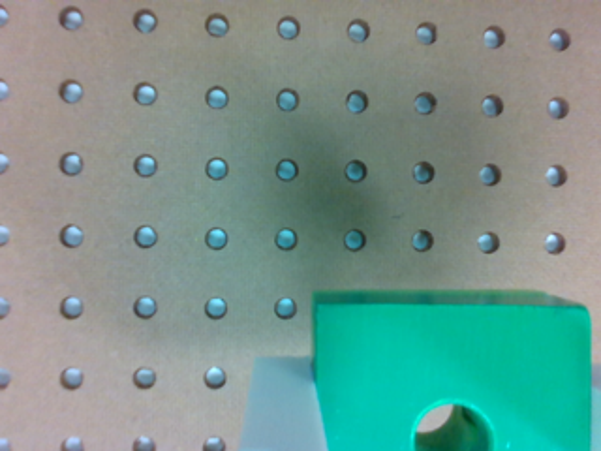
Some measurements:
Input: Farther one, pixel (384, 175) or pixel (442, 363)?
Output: pixel (384, 175)
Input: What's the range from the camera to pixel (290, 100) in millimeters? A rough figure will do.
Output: approx. 205 mm
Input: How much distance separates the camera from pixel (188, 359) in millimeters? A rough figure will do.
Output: approx. 202 mm
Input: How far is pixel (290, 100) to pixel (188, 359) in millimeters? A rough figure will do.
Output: approx. 98 mm
